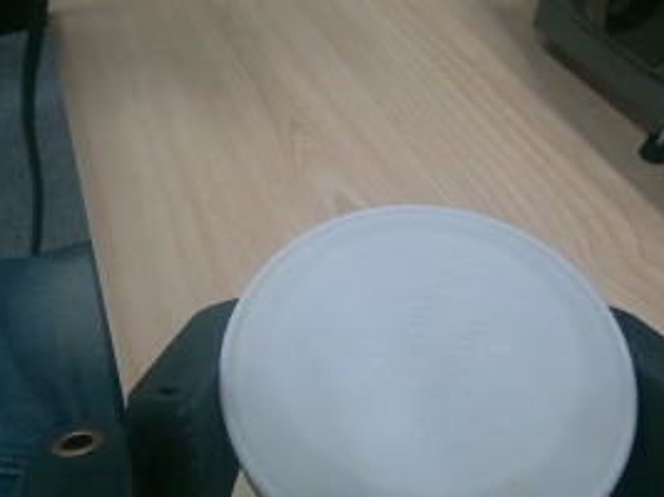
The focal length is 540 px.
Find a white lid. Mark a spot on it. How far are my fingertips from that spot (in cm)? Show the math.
Where the fingertips would meet: at (402, 330), depth: about 11.2 cm
White lid: at (428, 383), depth: about 8.3 cm
Ahead = object depth - fingertip depth = 8.3 - 11.2 = -2.9 cm
Right of the fingertips: about 0.2 cm
Down from the fingertips: about 0.7 cm
Straight-line distance = sqrt(ahead^2 + right^2 + down^2) = sqrt((-2.9)^2 + 0.2^2 + 0.7^2) = 3.0 cm
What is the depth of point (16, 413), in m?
0.32
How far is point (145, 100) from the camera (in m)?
0.41
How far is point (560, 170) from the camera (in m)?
0.35
